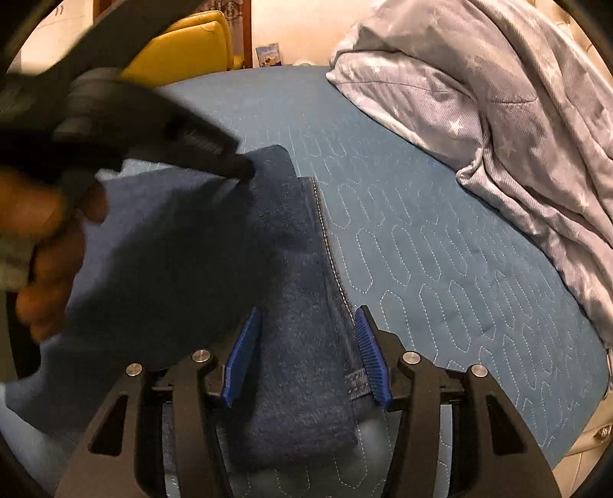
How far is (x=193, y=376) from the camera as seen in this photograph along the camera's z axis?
0.203ft

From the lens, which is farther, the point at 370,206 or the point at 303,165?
the point at 303,165

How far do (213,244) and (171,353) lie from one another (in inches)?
3.00

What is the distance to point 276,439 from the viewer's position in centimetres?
8.4

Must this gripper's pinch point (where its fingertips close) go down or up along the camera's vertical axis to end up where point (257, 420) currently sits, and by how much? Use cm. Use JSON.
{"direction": "down", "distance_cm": 4.2}

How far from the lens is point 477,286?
0.17 meters

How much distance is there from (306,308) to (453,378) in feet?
0.28

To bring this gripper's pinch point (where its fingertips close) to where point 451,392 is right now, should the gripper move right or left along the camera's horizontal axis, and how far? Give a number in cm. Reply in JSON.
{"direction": "right", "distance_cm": 4.7}

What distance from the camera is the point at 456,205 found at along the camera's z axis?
24.7 centimetres

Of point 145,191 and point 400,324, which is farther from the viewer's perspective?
point 145,191

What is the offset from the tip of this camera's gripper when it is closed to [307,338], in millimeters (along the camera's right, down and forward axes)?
(-2, 8, -10)

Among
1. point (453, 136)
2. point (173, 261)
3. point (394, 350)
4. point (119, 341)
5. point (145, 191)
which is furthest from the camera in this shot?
point (453, 136)

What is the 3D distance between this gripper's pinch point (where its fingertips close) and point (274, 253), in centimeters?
4.8

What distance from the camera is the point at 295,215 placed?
0.17 m

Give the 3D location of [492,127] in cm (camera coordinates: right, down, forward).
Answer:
(25.2, -17.4, 21.9)

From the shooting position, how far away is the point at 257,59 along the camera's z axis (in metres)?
1.46

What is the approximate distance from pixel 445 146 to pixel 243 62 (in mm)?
2071

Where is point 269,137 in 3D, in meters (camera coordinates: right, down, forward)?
(-0.060, -0.175, 0.324)

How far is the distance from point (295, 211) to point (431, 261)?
0.12m

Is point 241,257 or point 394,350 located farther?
point 241,257

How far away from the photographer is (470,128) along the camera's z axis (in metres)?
0.24

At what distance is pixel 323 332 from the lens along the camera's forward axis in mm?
122

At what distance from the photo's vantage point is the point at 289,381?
10.4 cm

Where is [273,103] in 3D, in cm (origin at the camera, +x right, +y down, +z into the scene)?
(-8.3, -34.1, 46.0)

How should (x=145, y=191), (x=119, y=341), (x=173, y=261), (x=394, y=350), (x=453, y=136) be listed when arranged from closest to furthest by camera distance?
1. (x=394, y=350)
2. (x=119, y=341)
3. (x=173, y=261)
4. (x=145, y=191)
5. (x=453, y=136)

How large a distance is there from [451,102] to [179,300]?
1.348 feet

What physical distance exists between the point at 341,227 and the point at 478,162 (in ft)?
0.76
